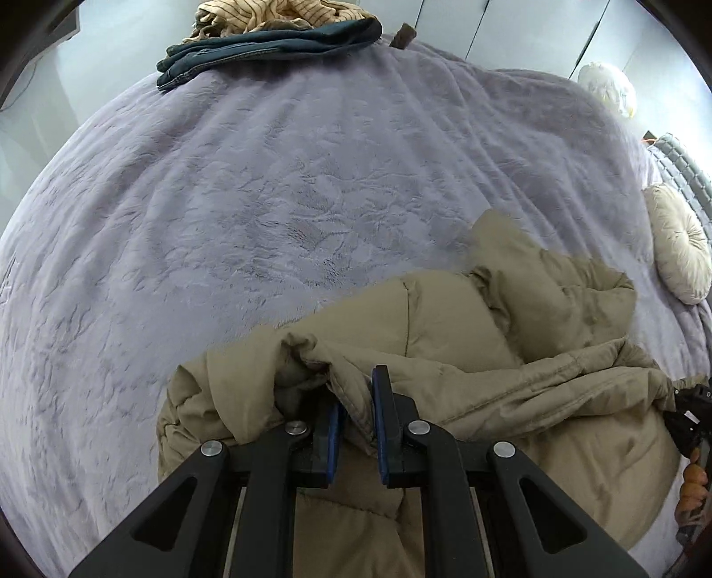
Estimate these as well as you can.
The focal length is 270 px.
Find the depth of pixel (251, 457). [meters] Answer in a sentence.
From the viewpoint of this photo, pixel (251, 457) is 0.066 m away.

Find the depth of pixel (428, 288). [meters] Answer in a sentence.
From the viewpoint of this photo, pixel (428, 288) is 0.178 m away.

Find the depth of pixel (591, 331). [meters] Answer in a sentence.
From the viewpoint of this photo, pixel (591, 331) is 0.185 m away.

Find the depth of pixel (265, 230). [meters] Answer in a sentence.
From the viewpoint of this photo, pixel (265, 230) is 0.215 m away.

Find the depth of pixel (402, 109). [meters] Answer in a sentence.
From the viewpoint of this photo, pixel (402, 109) is 0.348 m away.

